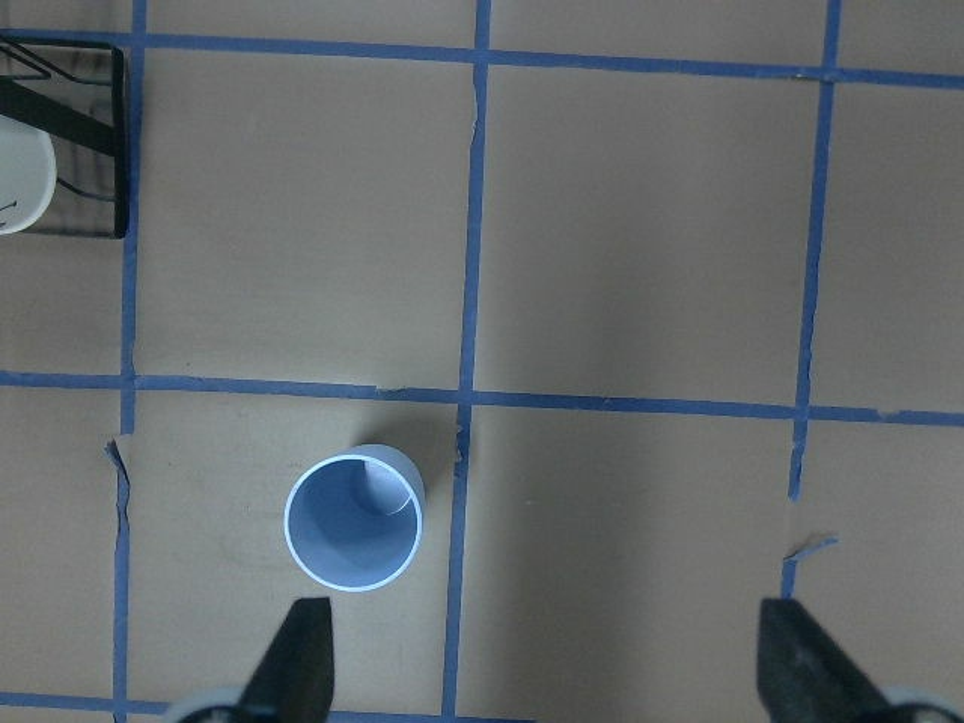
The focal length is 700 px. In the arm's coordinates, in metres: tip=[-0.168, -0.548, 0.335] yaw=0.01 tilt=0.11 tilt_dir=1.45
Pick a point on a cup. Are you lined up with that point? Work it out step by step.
Cup: pixel (353, 511)
Going straight down, the gripper lands at: (501, 443)
Gap right in the picture ≈ -0.106 m
Gap up in the picture ≈ -0.044 m
Picture right, in the arm's axes = (cos(yaw), sin(yaw)) = (cos(0.01), sin(0.01)) = (1.000, 0.010)
Picture up, in the arm's axes = (-sin(yaw), cos(yaw)) = (-0.010, 1.000)
Move = gap right × picture right + gap up × picture up = -0.106 × (1.000, 0.010) + (-0.044) × (-0.010, 1.000) = (-0.106, -0.045) m
Target = tip + move = (-0.168, -0.548) + (-0.106, -0.045) = (-0.274, -0.593) m
Length of the move = √((-0.106)² + (-0.045)²) = 0.115 m
Lined up (within 0.02 m)? 0.115 ≥ 0.02, so no
